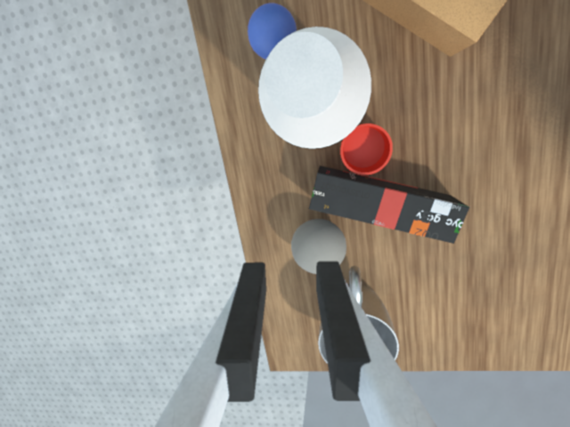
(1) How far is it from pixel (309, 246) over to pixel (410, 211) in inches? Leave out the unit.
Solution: 3.8
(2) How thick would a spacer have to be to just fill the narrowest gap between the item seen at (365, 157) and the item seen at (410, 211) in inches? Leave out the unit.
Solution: 0.2
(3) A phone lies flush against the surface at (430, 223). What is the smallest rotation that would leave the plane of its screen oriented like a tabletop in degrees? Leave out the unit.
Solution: 0
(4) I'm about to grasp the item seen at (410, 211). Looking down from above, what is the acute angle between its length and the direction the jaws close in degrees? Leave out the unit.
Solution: 13
